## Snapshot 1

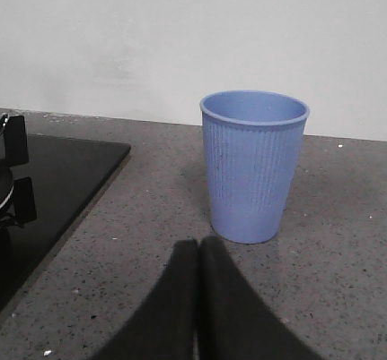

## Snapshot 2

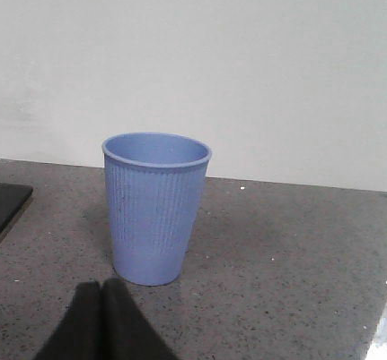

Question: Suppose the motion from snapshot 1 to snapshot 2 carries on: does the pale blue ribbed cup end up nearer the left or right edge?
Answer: left

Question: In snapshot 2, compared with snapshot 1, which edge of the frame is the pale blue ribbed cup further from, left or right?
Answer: right

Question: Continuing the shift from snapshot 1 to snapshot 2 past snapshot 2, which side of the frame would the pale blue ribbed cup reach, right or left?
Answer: left

